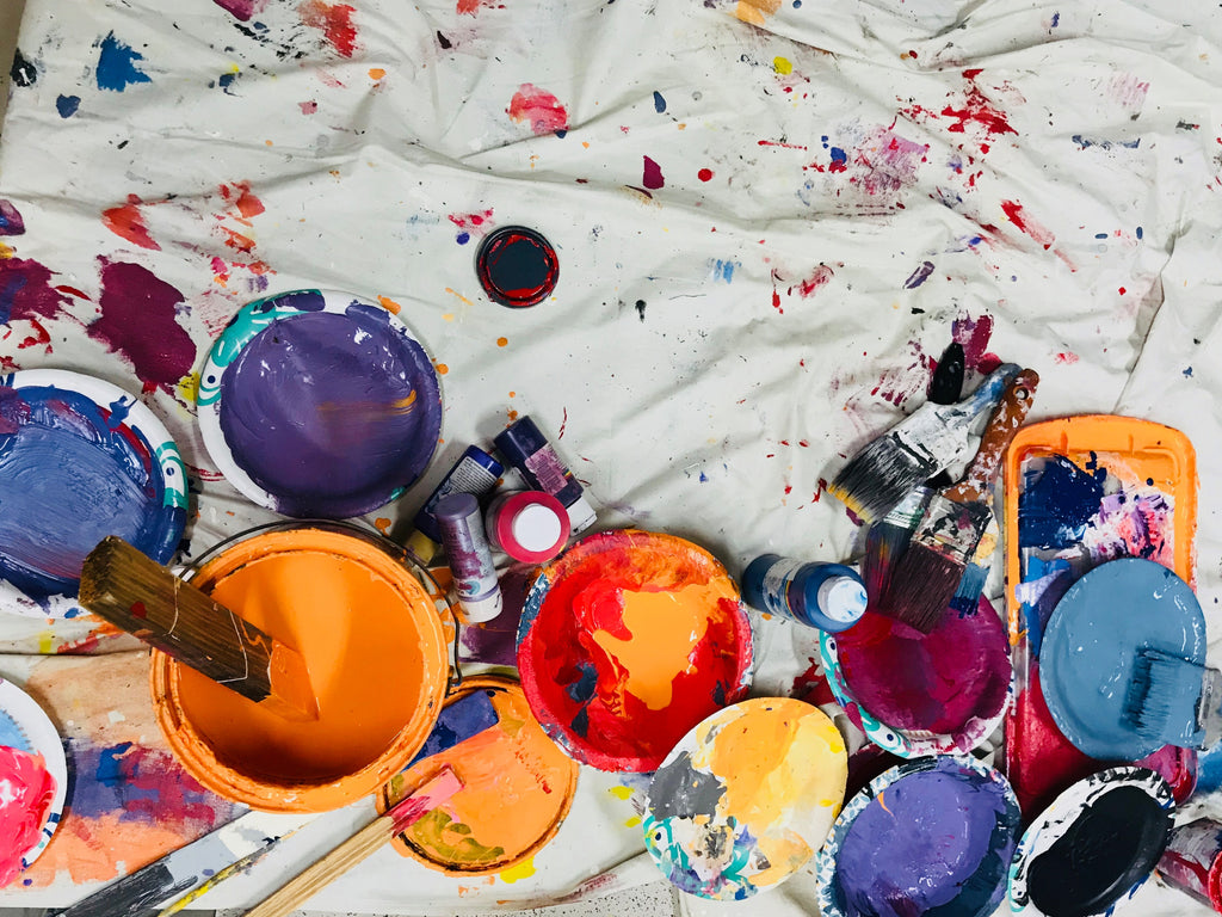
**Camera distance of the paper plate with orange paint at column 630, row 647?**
~68.7 centimetres

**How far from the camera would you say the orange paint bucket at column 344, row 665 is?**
~63.4 centimetres

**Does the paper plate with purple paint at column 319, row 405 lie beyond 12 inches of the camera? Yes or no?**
yes

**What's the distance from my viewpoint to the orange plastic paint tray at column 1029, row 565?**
~74.1 centimetres

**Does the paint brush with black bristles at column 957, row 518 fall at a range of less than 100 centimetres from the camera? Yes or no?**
yes

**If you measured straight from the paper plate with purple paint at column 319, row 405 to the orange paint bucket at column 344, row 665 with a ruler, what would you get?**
~16.6 centimetres

